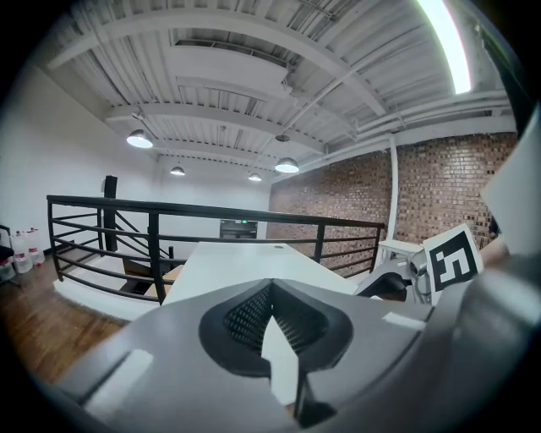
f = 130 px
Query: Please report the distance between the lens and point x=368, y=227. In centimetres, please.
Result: Depth: 211.9 centimetres.
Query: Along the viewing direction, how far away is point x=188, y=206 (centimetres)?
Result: I'd estimate 76.1 centimetres.
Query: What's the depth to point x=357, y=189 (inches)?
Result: Approximately 93.1 inches.
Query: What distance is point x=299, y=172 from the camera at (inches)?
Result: It's 167.7 inches away.
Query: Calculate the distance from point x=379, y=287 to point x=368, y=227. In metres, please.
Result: Looks like 2.591 metres.
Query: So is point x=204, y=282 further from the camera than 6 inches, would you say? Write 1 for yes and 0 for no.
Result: 1
